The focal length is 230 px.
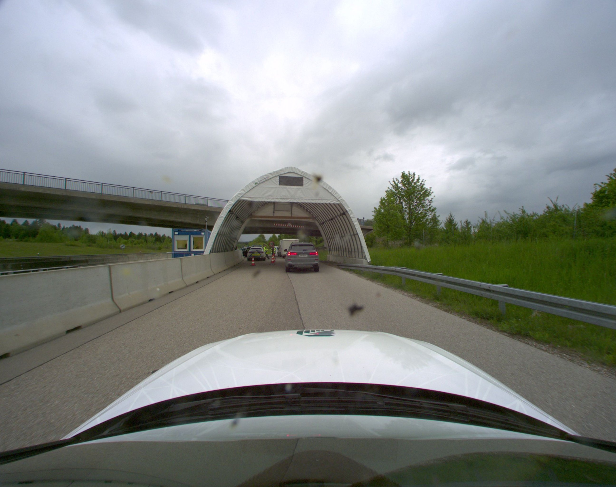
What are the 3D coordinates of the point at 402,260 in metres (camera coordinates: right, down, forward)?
(4.74, 0.95, 12.11)

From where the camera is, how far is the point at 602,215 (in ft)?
33.3

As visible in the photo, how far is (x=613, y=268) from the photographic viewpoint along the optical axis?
16.7 feet

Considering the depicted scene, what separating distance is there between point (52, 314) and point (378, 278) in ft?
32.9

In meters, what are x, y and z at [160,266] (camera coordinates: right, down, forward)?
(-5.04, 0.80, 7.63)

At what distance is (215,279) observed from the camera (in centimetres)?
1087

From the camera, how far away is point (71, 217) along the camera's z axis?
30431 millimetres

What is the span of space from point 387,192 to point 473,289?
27.4 meters

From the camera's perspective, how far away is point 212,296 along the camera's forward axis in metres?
7.05

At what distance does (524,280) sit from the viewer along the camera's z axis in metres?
5.42

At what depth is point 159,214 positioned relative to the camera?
27653 millimetres

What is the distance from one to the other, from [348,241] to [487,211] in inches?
459

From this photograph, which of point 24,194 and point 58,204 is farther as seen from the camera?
point 58,204

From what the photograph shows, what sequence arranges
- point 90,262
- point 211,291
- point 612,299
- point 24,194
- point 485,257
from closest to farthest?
point 612,299 → point 211,291 → point 485,257 → point 24,194 → point 90,262

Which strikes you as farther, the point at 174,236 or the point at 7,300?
the point at 174,236

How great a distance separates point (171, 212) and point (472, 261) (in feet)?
101

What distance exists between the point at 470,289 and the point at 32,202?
34.6m

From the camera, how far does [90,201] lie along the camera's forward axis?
77.5 ft

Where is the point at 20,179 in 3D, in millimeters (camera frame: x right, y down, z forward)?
(-25489, -5356, 20139)

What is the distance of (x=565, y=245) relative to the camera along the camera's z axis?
7.18 m

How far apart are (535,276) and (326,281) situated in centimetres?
645

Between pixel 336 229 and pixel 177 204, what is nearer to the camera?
pixel 336 229

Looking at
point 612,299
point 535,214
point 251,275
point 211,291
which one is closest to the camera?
point 612,299
